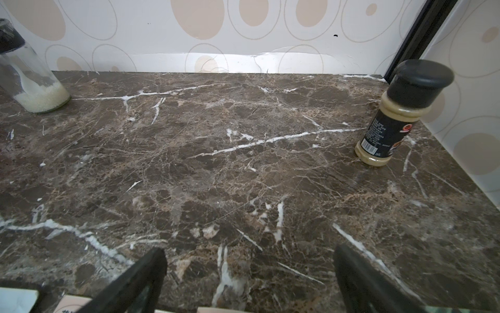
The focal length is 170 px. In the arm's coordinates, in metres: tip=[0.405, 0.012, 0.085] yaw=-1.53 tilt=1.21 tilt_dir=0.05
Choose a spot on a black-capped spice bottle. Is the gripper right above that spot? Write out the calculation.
Black-capped spice bottle: pixel (422, 77)
Where the gripper would land: (250, 281)
Gap right in the picture ~ 0.144 m
Gap up in the picture ~ 0.117 m
Picture right, in the arm's axes = (cos(yaw), sin(yaw)) = (cos(-1.53), sin(-1.53)) = (0.041, -0.999)
Picture up, in the arm's axes = (-sin(yaw), cos(yaw)) = (0.999, 0.041)
Move = gap right * picture right + gap up * picture up = 0.144 * (0.041, -0.999) + 0.117 * (0.999, 0.041) = (0.123, -0.139) m
Target = tip + move = (0.405, 0.012) + (0.123, -0.139) = (0.528, -0.127) m
Length of the move = sqrt(0.123**2 + (-0.139)**2) = 0.186 m
Lined up (within 0.02 m)? 0.186 >= 0.02, so no
